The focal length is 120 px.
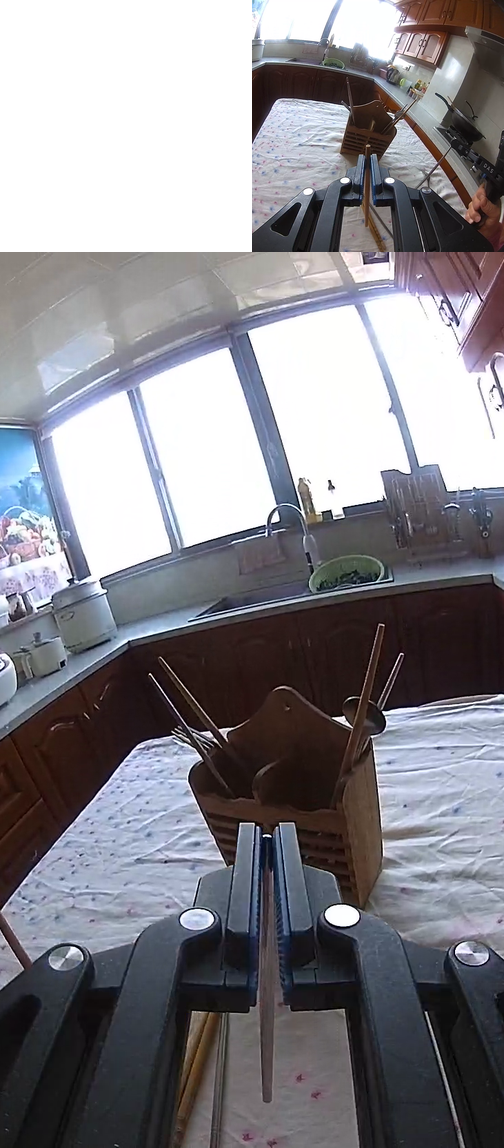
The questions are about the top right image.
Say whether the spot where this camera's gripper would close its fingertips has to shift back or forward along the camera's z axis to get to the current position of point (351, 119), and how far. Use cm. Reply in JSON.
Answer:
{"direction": "forward", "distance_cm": 19.8}

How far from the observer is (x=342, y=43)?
1.596 m

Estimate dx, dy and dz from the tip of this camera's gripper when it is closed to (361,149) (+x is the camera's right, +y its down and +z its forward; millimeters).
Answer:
(-40, 40, 247)

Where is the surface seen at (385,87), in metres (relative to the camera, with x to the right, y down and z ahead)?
(0.088, -0.416, 1.253)

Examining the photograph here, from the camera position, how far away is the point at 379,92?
132.3cm

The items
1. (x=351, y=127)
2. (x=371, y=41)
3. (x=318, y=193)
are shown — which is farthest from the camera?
(x=371, y=41)

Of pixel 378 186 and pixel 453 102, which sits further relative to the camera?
pixel 453 102

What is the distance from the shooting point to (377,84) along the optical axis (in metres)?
1.365

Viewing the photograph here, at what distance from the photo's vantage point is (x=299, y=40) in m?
1.263

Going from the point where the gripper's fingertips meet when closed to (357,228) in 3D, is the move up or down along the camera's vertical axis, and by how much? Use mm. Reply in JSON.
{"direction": "down", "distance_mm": 201}

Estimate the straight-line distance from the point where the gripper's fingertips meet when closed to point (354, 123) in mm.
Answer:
223

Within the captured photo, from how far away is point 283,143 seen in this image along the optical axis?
0.291m

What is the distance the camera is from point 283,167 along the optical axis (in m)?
0.233

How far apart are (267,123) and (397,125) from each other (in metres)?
0.663

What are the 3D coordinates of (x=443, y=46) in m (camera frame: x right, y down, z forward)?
(0.666, -0.775, 0.855)

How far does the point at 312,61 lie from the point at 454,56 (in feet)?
5.690

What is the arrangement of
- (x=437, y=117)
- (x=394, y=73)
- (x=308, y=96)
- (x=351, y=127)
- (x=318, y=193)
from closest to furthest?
(x=318, y=193)
(x=351, y=127)
(x=437, y=117)
(x=308, y=96)
(x=394, y=73)

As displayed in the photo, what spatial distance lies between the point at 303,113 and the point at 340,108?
198mm

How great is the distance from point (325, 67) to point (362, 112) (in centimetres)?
117.3

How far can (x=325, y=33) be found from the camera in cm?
138.4

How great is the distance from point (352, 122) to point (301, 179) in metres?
0.217

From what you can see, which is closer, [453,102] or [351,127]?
[351,127]

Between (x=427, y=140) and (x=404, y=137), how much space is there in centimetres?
19.6

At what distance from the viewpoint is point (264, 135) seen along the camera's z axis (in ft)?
0.874

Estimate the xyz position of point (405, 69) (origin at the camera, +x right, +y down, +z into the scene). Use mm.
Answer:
(468, -919, 1774)

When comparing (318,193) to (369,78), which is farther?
(369,78)

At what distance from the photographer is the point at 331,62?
4.642 ft
